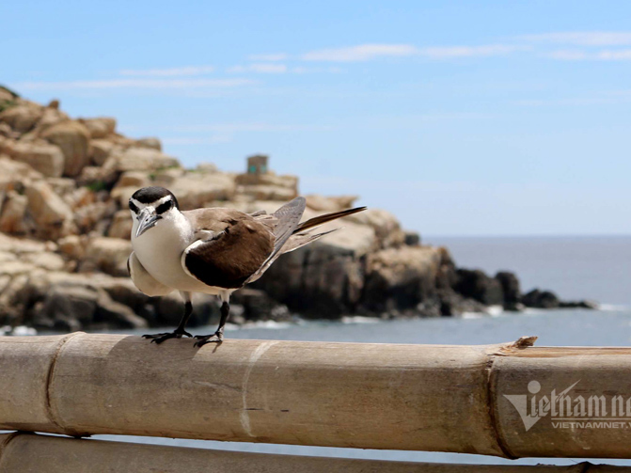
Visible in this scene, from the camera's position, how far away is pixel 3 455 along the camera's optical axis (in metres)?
4.05

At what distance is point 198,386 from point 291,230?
143 cm

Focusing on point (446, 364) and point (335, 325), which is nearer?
point (446, 364)

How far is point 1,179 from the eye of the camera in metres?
45.0

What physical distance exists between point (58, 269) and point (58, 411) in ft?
128

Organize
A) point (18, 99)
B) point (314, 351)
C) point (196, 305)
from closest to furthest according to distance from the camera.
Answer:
point (314, 351) → point (196, 305) → point (18, 99)

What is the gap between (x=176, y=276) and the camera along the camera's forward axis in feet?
14.1

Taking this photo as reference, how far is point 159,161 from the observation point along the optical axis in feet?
169

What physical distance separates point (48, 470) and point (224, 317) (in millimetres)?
1072

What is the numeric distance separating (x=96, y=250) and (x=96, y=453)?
38171 millimetres

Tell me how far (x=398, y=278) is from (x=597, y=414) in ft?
143

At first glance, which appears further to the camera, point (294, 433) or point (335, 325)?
point (335, 325)

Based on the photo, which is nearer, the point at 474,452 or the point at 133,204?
the point at 474,452

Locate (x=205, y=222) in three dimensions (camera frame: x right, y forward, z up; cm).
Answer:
(-57, 451, 7)

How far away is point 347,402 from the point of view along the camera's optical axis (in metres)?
3.37

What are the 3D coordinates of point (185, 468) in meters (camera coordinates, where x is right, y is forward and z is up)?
(-0.55, 3.68, -0.98)

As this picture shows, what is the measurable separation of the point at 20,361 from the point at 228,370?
1068 mm

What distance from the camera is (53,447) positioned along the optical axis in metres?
4.01

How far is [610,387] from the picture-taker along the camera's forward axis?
9.42 feet

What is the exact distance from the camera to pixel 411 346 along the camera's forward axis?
3436mm

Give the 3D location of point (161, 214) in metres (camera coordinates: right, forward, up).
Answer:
(-0.73, 4.12, 0.10)

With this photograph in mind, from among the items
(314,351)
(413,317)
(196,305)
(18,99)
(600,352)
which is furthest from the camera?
(18,99)

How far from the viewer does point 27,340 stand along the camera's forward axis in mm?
4119
